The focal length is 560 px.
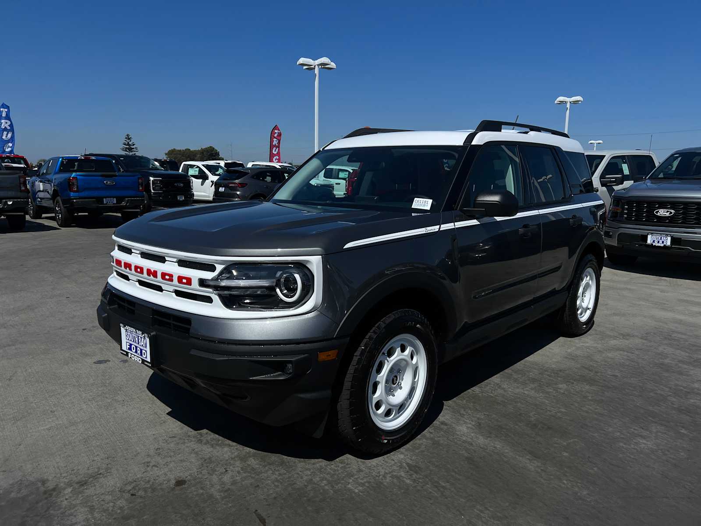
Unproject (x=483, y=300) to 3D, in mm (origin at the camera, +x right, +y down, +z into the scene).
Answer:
(905, 253, 3795)

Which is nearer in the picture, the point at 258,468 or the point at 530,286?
the point at 258,468

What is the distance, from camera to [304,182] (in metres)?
4.45

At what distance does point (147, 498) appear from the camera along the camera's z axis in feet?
8.98

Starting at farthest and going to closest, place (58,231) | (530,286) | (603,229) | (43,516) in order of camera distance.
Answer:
(58,231)
(603,229)
(530,286)
(43,516)

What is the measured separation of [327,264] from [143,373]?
2.37 metres

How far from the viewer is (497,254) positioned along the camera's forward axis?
3.88m

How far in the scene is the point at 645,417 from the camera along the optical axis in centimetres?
375

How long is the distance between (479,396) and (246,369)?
207 cm

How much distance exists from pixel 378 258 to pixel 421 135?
156 centimetres

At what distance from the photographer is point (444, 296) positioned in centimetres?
337

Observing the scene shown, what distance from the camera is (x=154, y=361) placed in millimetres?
2936

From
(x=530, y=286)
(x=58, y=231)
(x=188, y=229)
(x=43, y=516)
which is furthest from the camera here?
(x=58, y=231)

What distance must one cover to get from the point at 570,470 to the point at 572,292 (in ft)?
8.23

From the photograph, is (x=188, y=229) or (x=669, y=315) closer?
(x=188, y=229)

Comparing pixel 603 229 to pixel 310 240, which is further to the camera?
pixel 603 229

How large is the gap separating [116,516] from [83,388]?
1.70 meters

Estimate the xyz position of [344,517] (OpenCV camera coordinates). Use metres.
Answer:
(-0.03, 1.19, 2.61)

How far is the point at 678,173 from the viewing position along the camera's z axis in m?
9.37

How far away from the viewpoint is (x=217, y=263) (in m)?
2.72

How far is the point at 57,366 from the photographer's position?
4445 mm

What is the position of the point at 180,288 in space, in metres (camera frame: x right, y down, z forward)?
(-0.88, 0.13, 2.88)

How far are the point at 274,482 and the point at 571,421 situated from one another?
201 cm
